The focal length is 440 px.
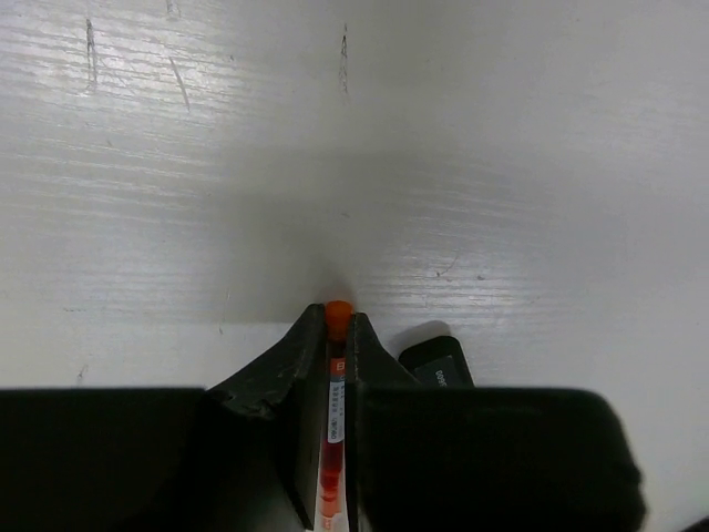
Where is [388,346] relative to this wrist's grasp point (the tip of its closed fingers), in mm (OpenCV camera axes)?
(18, 11, 11)

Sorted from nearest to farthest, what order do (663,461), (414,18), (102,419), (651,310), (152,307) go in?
(102,419) → (414,18) → (152,307) → (651,310) → (663,461)

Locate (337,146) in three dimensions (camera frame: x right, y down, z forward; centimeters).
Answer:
(-0.5, -3.6, 12.7)

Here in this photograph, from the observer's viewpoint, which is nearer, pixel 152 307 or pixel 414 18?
pixel 414 18

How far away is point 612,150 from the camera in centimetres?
14.0

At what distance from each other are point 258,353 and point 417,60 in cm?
10.6

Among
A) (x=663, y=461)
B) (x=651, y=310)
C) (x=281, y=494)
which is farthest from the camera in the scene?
(x=663, y=461)

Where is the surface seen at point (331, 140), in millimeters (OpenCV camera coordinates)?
(-7, -37, 126)

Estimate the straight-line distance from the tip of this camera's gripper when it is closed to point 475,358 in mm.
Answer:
59

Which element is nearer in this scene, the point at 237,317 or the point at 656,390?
the point at 237,317

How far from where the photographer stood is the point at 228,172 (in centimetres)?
12.5

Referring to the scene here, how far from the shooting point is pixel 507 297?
15.9cm

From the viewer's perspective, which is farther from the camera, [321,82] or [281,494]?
[321,82]

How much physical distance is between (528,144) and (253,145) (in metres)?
0.08

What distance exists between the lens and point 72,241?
127 mm

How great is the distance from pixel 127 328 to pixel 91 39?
84 millimetres

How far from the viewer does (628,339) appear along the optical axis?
17.8 cm

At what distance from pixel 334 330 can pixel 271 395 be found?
7.1cm

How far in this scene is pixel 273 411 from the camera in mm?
59

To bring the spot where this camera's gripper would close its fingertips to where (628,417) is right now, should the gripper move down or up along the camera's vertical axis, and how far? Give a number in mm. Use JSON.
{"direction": "down", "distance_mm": 51}

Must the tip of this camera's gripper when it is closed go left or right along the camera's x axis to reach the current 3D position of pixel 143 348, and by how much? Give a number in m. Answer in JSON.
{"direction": "left", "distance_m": 0.065}

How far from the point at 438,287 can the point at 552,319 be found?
51mm

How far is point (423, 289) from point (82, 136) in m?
0.11

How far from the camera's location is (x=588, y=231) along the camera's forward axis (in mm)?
152

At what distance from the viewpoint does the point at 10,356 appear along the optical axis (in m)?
0.14

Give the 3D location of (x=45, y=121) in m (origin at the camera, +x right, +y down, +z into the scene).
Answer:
(-0.081, -0.039, 0.112)

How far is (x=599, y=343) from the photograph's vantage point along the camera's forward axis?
176 mm
